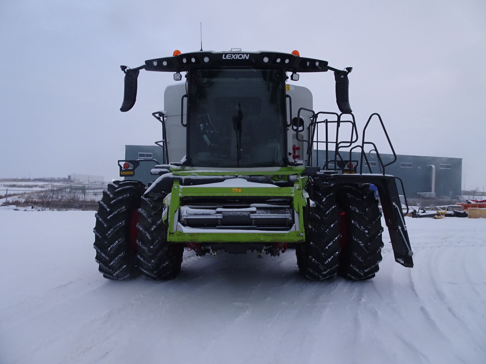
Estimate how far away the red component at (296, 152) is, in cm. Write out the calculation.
Opposite edges: (295, 144), (295, 161)
Physical size ≈ 34.1 cm
Apparent size = 161 − 144 = 17 px
Focal length ≈ 340 px
Distance = focal length × physical size / apparent size = 340 × 34.1 / 17 = 682.0 cm
